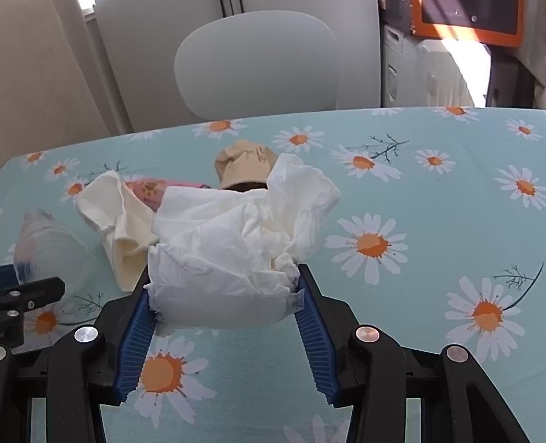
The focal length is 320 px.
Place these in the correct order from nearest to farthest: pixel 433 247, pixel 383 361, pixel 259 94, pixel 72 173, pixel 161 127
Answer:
1. pixel 383 361
2. pixel 433 247
3. pixel 72 173
4. pixel 259 94
5. pixel 161 127

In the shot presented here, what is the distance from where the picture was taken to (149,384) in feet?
0.52

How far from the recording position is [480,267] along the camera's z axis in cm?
19.2

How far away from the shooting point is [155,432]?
13.8 cm

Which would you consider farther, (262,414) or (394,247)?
(394,247)

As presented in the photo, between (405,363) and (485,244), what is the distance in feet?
0.61

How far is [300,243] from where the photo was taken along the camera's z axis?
0.12 m

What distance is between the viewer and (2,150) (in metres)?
0.40

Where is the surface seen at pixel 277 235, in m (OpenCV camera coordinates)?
(0.002, 0.005, 0.115)

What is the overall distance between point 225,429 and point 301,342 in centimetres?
6.5

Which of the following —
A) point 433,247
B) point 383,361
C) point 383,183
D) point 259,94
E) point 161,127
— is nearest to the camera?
point 383,361

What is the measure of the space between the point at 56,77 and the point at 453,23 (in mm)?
1026

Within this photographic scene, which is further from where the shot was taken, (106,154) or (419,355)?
(106,154)

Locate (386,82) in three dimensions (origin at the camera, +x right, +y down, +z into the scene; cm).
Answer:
(43.1, -49.2, 104.7)

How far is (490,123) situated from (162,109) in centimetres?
111.4

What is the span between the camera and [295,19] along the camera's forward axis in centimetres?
63.0

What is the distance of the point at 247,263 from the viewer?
98mm

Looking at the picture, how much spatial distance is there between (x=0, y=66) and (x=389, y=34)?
3.581 ft

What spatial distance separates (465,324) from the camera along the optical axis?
0.17 meters

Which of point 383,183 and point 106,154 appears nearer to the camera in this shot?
point 383,183

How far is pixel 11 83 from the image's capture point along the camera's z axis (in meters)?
0.40

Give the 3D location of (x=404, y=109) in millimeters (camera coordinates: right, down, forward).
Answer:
(168, -132, 359)
